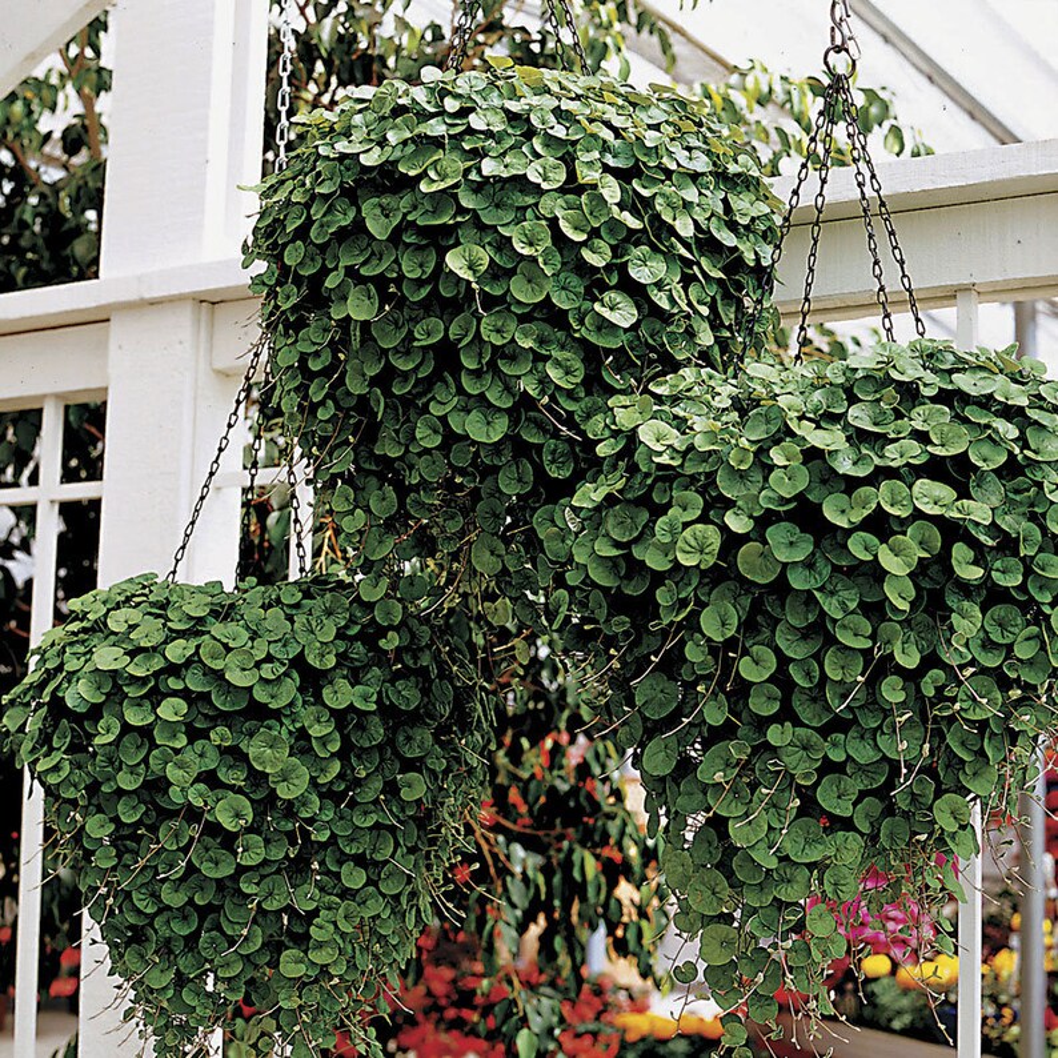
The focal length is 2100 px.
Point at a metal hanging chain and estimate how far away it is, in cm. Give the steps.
Location: (257, 348)
Edge pixels: (237, 576), (289, 0)
Size in the image = √((289 − 237)² + (576 − 0)²) = 578 px
True size ≈ 62.0 cm
Depth = focal length × true size ÷ size in the image = 2100 × 62.0 ÷ 578 = 225.3 cm
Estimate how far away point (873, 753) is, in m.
1.715
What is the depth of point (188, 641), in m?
2.011
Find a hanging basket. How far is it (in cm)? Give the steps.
Location: (492, 300)
Edge pixels: (336, 536), (660, 92)
Size in the image = √((660 − 336)² + (536 − 92)²) = 550 px
True size ≈ 49.6 cm
Depth = focal length × true size ÷ size in the image = 2100 × 49.6 ÷ 550 = 189.4 cm
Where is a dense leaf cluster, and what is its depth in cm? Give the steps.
Location: (825, 629)
Edge pixels: (761, 1018), (868, 352)
Size in the image = √((868 − 761)² + (1018 − 352)²) = 675 px
True size ≈ 55.8 cm
Depth = focal length × true size ÷ size in the image = 2100 × 55.8 ÷ 675 = 173.6 cm
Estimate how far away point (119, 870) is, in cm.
199.2
